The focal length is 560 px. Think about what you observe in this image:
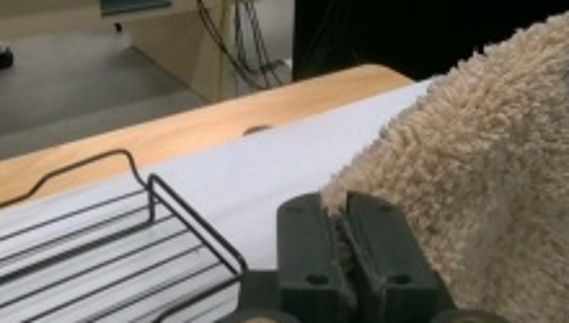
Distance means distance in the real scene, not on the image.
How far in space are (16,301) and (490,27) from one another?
4.301ft

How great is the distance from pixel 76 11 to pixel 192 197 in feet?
3.872

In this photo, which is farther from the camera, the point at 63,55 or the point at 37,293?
the point at 63,55

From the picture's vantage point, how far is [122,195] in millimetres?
430

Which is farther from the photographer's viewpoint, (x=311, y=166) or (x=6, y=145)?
(x=6, y=145)

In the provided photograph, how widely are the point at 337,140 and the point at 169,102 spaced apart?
1393 millimetres

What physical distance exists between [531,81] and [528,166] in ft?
0.072

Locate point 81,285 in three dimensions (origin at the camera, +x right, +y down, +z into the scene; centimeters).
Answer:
(-12.9, 7.9, 34.8)

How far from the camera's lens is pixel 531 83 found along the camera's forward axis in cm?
14.4

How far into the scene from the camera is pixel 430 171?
129 millimetres

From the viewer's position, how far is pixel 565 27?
150 millimetres

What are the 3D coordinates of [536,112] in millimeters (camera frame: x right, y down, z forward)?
(64, -12, 144)

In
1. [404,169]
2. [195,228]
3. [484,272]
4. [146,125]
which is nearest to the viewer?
[404,169]

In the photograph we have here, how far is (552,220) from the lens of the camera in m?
0.156

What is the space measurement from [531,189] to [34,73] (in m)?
2.027

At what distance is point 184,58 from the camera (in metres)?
1.939

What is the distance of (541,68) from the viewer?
0.145 metres

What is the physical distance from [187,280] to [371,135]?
0.857 ft

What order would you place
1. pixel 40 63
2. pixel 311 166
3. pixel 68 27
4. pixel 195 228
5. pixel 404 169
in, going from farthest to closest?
1. pixel 40 63
2. pixel 68 27
3. pixel 311 166
4. pixel 195 228
5. pixel 404 169

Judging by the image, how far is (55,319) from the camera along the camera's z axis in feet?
1.063

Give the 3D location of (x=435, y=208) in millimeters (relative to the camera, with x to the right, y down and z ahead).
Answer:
(35, 11, 131)

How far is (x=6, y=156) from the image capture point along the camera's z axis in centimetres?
150.8

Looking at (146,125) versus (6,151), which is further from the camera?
(6,151)
